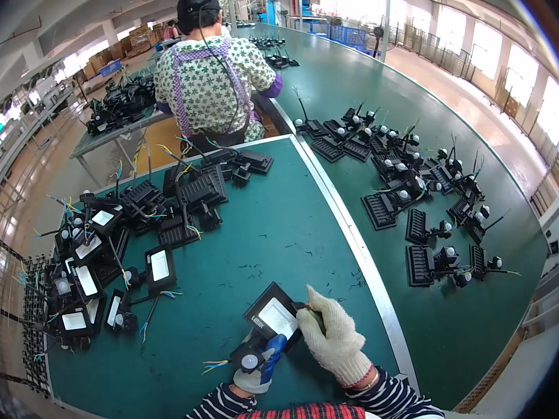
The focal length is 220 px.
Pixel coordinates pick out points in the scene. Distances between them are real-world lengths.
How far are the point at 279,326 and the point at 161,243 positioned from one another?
34.1 cm

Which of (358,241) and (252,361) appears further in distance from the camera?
(358,241)

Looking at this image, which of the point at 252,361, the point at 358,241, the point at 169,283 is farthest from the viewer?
the point at 358,241

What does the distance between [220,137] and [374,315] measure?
74.9cm

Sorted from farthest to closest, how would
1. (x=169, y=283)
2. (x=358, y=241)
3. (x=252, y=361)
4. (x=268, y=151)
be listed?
(x=268, y=151), (x=358, y=241), (x=169, y=283), (x=252, y=361)

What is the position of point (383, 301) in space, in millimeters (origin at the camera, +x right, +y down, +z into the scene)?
(234, 200, 403)

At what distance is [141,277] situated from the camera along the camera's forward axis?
1.328 ft

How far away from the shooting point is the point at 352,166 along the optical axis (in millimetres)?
653

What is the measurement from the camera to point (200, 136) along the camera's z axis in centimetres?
78.4

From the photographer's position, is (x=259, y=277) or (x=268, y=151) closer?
(x=259, y=277)

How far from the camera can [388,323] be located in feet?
1.23

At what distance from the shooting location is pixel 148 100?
984mm

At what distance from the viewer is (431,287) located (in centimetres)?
42.5

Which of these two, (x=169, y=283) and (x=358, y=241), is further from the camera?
(x=358, y=241)

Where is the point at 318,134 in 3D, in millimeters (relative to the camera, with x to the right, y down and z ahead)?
(139, -263, 719)

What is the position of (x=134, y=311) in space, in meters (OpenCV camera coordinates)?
(-0.334, 0.240, 0.374)

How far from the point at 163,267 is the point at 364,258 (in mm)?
465

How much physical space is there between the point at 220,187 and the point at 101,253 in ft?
1.22

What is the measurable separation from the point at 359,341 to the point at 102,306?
0.59 m

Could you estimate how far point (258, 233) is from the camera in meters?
0.51

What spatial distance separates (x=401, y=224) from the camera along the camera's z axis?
0.53m

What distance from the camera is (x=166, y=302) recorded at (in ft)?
1.31

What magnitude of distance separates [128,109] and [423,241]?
144.2cm
